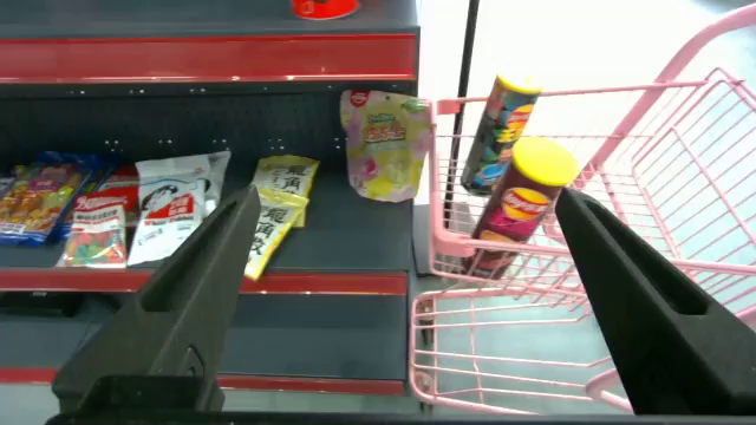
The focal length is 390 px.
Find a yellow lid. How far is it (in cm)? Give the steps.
Pixel: (545, 161)
Edge pixels: (514, 146), (574, 176)
Span in the image = sqrt((574 - 514)^2 + (176 - 146)^2) = 67 px
Actual span ≈ 6.8 cm
Distance = focal length * actual span / span in the image = 390 * 6.8 / 67 = 39.6 cm
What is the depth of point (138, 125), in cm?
79.6
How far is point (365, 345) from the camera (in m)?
0.968
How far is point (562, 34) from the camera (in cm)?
230.7
